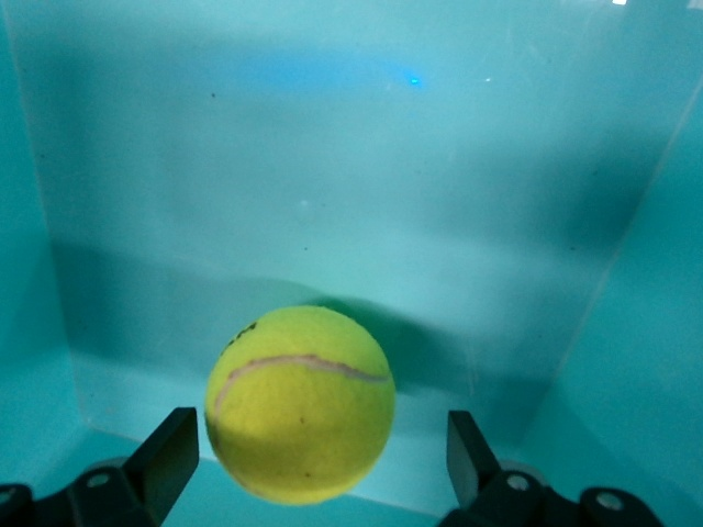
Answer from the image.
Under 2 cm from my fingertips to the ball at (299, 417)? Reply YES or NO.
NO
